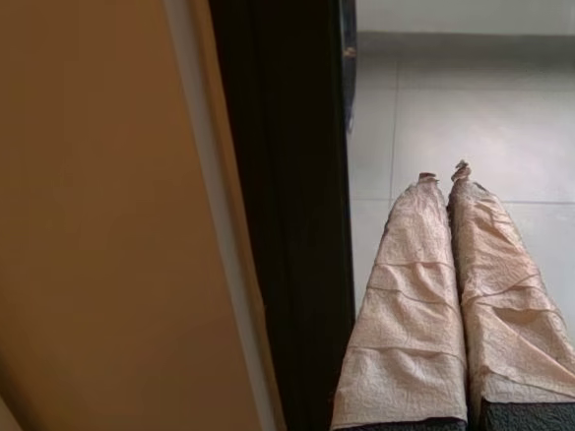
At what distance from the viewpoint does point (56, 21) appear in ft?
1.16

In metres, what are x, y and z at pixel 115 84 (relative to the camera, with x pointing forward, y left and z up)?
(0.378, 0.094, 0.073)

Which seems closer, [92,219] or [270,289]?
[92,219]

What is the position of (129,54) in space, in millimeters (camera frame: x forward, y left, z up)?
(368, 84, 88)

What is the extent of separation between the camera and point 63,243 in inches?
17.34

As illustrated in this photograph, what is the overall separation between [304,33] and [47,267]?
0.23 meters

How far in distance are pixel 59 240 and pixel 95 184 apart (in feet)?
0.17

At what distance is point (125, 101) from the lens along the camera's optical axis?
0.38 metres

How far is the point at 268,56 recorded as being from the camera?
0.46 m

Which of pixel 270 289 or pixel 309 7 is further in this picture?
pixel 270 289

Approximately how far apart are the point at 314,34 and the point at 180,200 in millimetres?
146

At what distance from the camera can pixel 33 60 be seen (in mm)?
364

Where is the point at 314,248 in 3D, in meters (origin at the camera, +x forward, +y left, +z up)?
(0.581, -0.026, -0.030)

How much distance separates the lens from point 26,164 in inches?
15.82

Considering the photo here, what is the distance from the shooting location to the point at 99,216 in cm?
43.1

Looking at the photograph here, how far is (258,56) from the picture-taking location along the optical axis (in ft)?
1.50

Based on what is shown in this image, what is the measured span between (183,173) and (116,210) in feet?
0.16

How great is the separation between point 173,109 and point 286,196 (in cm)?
16.8

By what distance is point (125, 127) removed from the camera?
39.5 centimetres

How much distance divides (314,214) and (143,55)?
229 millimetres
